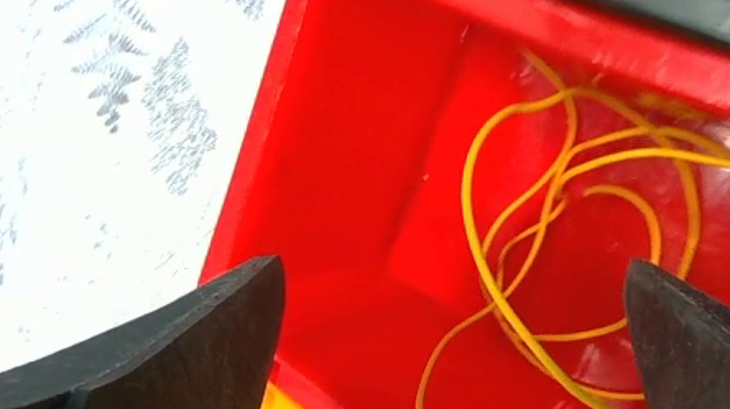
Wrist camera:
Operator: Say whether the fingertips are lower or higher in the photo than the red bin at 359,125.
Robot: In the photo, the fingertips appear lower than the red bin at 359,125.
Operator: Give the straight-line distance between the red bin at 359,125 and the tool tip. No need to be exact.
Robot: About 0.07 m straight-line.
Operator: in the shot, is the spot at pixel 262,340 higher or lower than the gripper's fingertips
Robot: In the shot, the spot at pixel 262,340 appears lower than the gripper's fingertips.
